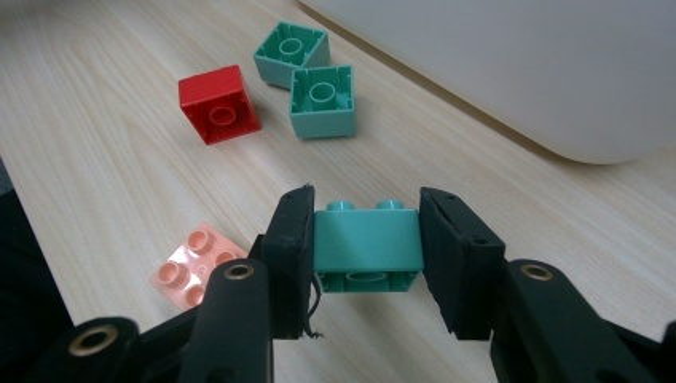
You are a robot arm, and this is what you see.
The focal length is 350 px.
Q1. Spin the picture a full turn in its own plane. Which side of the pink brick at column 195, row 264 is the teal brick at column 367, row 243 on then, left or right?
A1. right

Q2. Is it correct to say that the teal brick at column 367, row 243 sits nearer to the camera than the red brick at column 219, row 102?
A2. yes

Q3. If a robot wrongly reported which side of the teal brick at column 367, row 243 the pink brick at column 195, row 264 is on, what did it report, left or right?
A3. right

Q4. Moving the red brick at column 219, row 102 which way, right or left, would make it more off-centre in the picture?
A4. left

